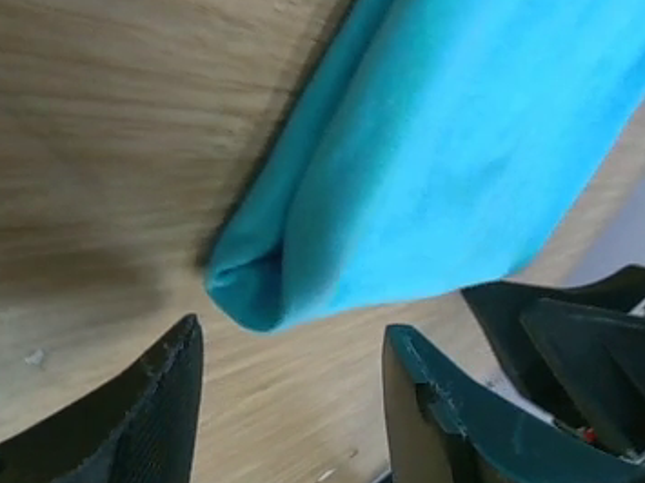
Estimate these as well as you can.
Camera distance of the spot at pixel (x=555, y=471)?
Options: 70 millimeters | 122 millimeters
70 millimeters
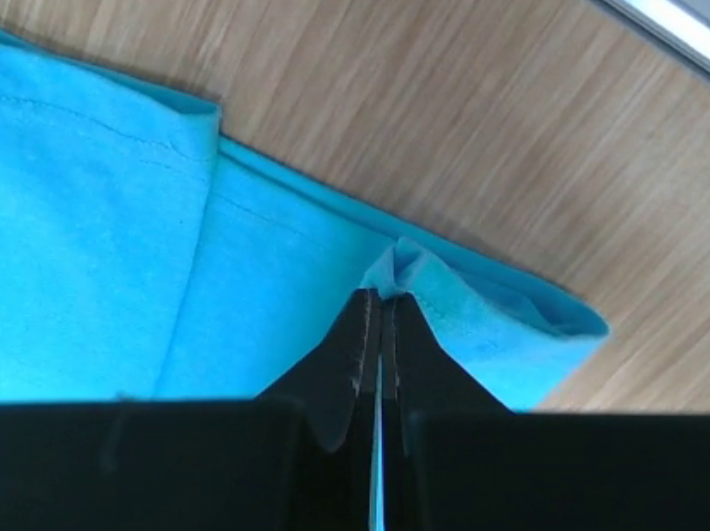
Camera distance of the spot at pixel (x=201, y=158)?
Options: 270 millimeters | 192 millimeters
192 millimeters
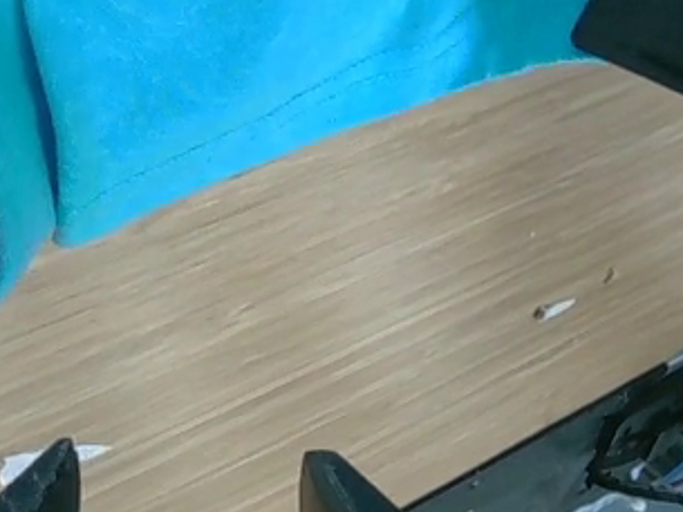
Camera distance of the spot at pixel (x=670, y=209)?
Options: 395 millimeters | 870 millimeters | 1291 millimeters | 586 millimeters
395 millimeters
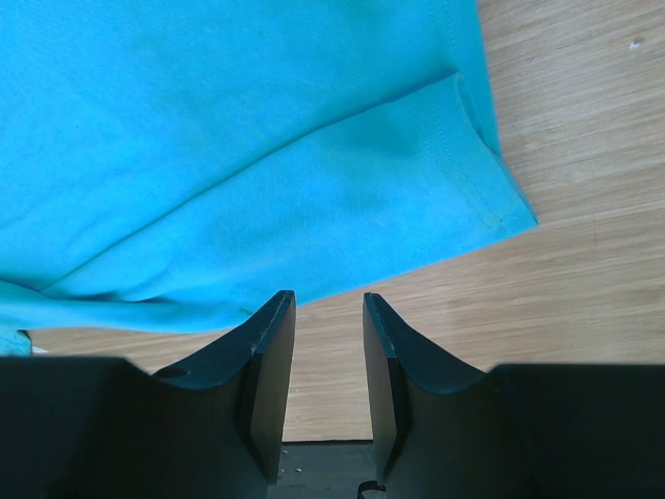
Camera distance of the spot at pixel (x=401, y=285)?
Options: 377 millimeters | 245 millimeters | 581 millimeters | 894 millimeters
245 millimeters
